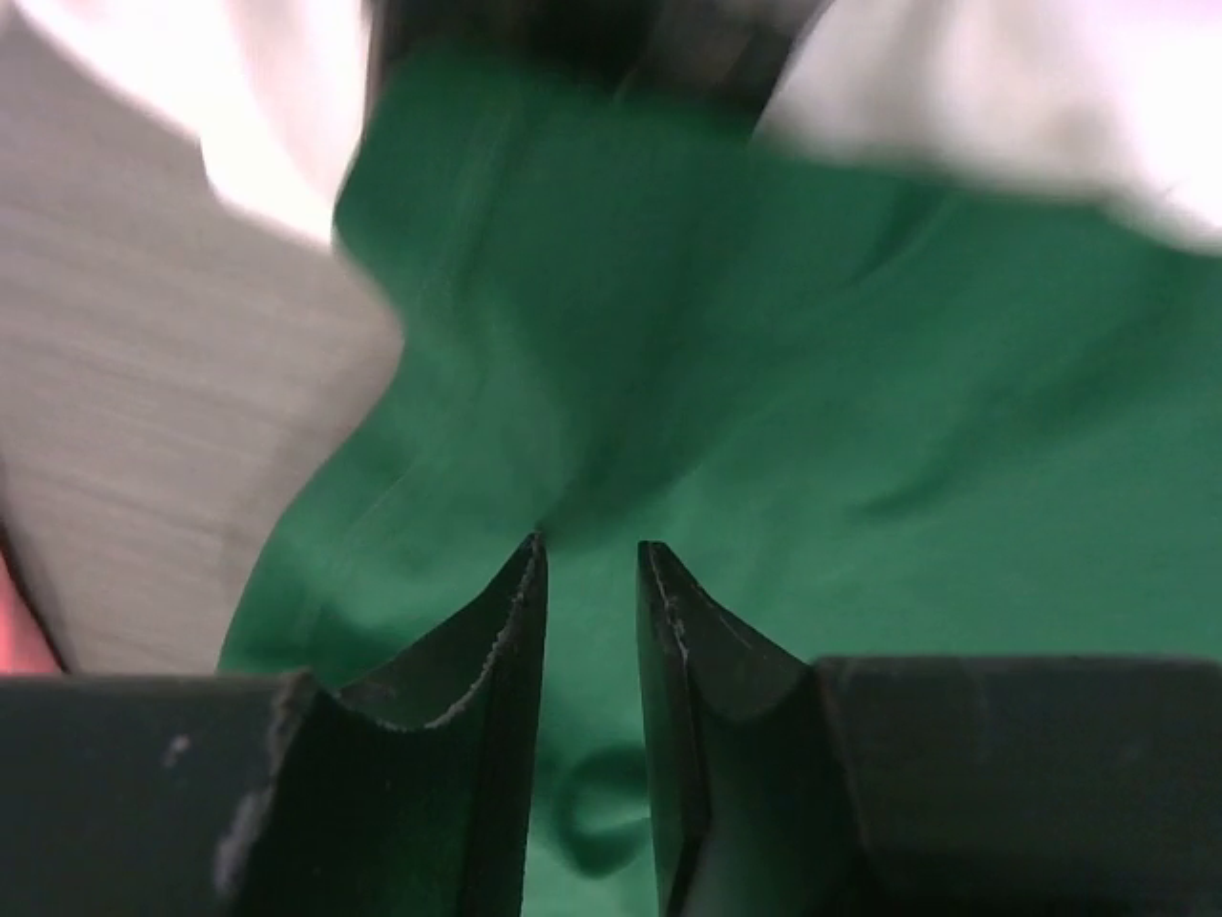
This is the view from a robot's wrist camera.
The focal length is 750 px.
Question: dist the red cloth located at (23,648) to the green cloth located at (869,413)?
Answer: approximately 27.3 centimetres

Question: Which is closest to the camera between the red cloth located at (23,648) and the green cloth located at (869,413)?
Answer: the green cloth

